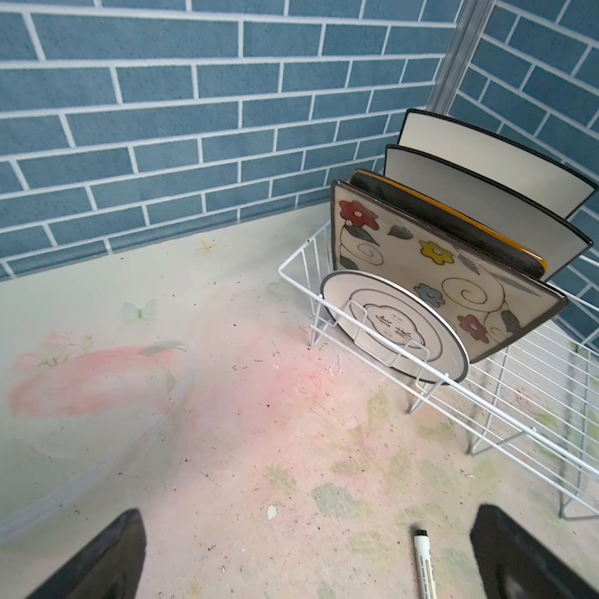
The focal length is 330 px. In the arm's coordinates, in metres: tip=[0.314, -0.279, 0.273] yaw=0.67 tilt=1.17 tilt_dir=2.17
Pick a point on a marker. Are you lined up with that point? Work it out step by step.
Marker: at (422, 543)
Spot straight below the gripper: (250, 595)
Gap right in the picture ≈ 0.162 m
Gap up in the picture ≈ 0.037 m
Picture right, in the arm's axes = (cos(yaw), sin(yaw)) = (cos(0.67), sin(0.67)) = (0.784, 0.621)
Picture up, in the arm's axes = (-sin(yaw), cos(yaw)) = (-0.621, 0.784)
Move = gap right × picture right + gap up × picture up = 0.162 × (0.784, 0.621) + 0.037 × (-0.621, 0.784) = (0.104, 0.130) m
Target = tip + move = (0.314, -0.279) + (0.104, 0.130) = (0.418, -0.149) m
Length of the move = √(0.104² + 0.130²) = 0.166 m
Lined up (within 0.02 m)? 0.166 ≥ 0.02, so no
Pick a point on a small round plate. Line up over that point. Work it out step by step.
Small round plate: at (378, 302)
Spot straight below the gripper: (250, 595)
Gap right in the picture ≈ 0.106 m
Gap up in the picture ≈ 0.229 m
Picture right, in the arm's axes = (cos(yaw), sin(yaw)) = (cos(0.67), sin(0.67)) = (0.784, 0.621)
Picture up, in the arm's axes = (-sin(yaw), cos(yaw)) = (-0.621, 0.784)
Move = gap right × picture right + gap up × picture up = 0.106 × (0.784, 0.621) + 0.229 × (-0.621, 0.784) = (-0.059, 0.245) m
Target = tip + move = (0.314, -0.279) + (-0.059, 0.245) = (0.255, -0.034) m
Length of the move = √((-0.059)² + 0.245²) = 0.252 m
Lined up already (within 0.02 m)? 0.252 ≥ 0.02, so no
